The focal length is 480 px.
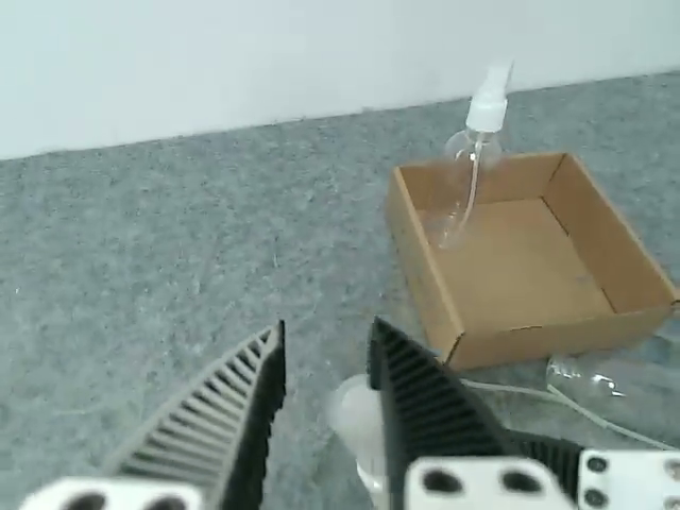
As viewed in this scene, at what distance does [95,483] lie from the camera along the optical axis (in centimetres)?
7.1

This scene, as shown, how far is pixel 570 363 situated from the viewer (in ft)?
0.973

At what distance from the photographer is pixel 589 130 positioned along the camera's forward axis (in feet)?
1.401

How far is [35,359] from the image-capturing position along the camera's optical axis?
295 millimetres

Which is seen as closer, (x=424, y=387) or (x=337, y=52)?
(x=424, y=387)

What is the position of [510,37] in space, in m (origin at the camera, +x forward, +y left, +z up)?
(0.468, -0.167, 0.215)

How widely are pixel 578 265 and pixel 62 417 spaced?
0.352 m

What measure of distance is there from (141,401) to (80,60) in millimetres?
285

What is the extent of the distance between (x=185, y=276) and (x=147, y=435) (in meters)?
0.258

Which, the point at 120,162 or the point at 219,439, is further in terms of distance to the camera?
the point at 120,162

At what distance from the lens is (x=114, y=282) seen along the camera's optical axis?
32.9cm

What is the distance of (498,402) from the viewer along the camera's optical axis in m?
0.283

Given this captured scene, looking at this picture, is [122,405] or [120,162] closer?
[122,405]

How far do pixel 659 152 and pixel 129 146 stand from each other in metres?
0.452

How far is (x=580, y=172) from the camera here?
1.128ft

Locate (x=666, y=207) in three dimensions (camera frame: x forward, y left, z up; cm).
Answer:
(37.1, -25.3, 3.9)

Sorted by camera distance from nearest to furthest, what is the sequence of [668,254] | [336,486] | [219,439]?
[219,439], [336,486], [668,254]

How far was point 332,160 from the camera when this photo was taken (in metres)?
0.407

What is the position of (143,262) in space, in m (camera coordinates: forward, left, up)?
(0.339, 0.137, -0.003)

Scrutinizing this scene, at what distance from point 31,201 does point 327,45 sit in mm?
280

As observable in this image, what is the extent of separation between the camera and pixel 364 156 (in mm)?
410

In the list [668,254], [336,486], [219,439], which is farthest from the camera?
[668,254]

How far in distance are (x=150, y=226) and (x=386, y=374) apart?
11.84 inches
